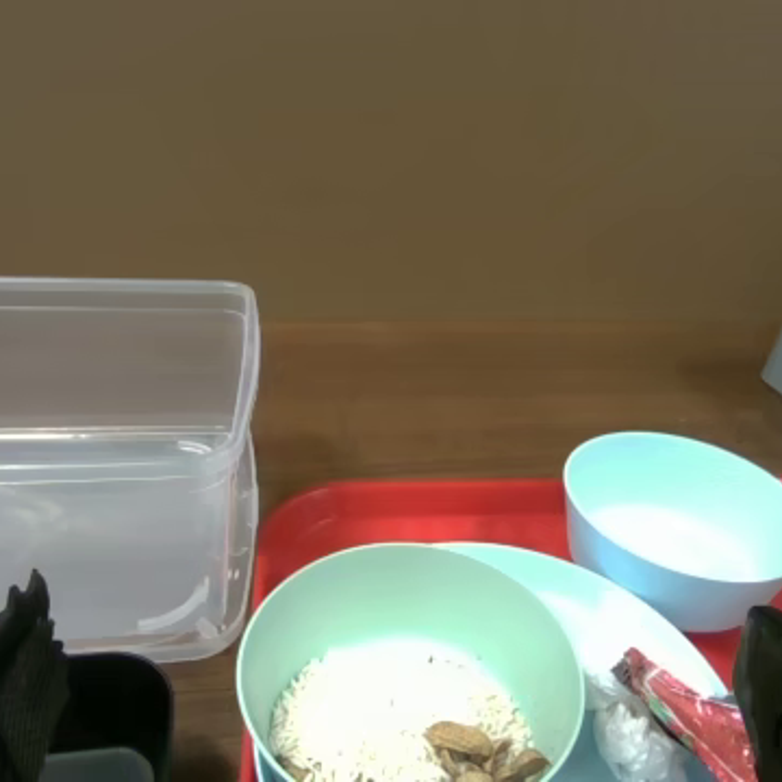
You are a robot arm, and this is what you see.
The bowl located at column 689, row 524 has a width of 0.12 m.
